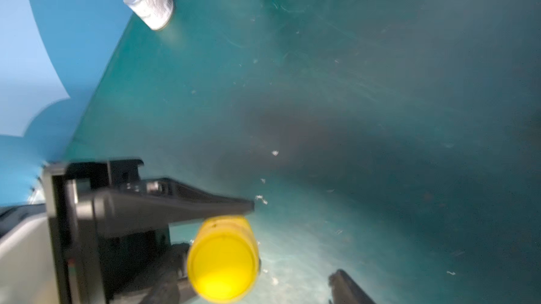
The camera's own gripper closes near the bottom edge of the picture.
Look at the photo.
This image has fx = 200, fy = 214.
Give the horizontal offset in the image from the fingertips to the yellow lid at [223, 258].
left by 13 millimetres
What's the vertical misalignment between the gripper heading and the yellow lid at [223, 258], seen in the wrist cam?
up by 16 millimetres
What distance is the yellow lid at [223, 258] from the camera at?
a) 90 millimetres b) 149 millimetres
a
